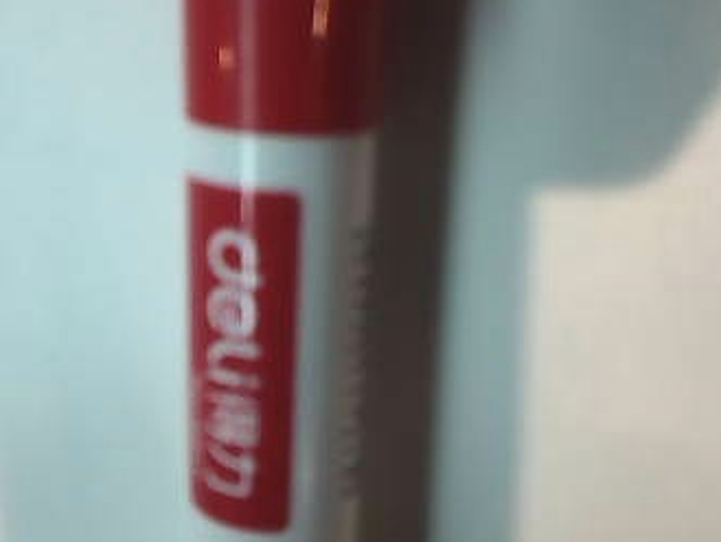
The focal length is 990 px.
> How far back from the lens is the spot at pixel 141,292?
About 4 in from the camera.
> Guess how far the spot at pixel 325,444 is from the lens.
3 in from the camera.
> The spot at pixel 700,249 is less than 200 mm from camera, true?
Yes.
